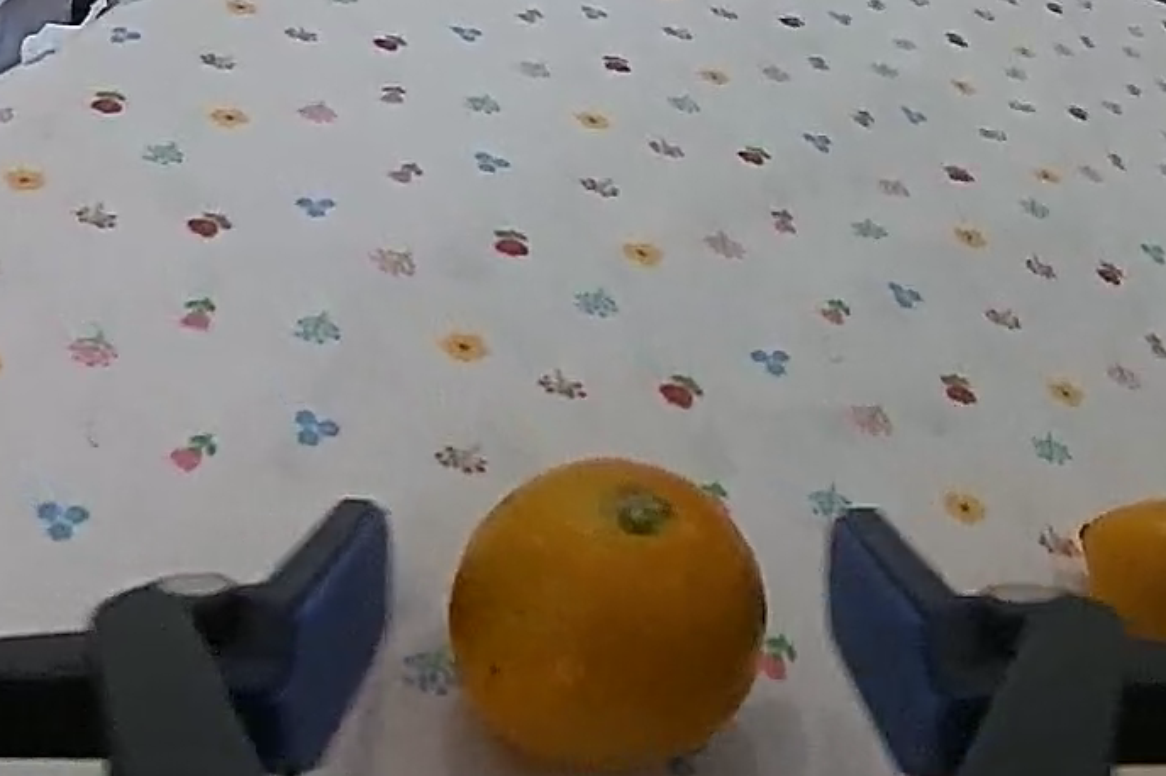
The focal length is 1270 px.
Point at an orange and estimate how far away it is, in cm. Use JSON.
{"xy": [605, 600], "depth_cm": 13.1}
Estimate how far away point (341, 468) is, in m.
0.184
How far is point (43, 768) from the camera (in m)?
0.129
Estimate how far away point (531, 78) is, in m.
0.295
